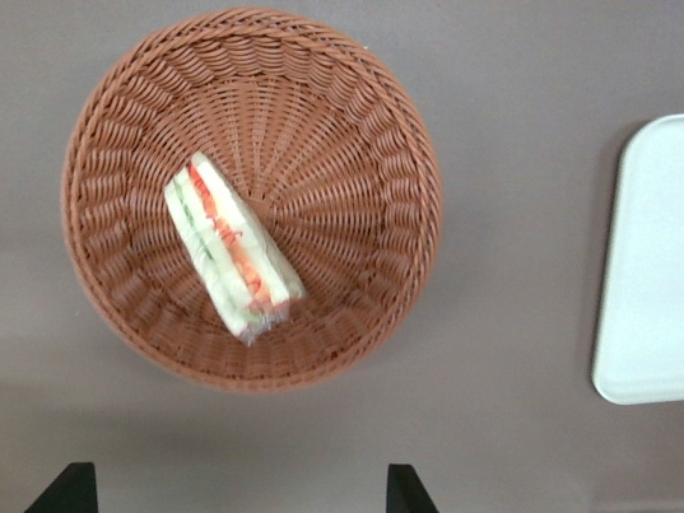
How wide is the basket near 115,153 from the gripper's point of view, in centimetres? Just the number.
28.9
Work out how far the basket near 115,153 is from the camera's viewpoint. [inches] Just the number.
15.4
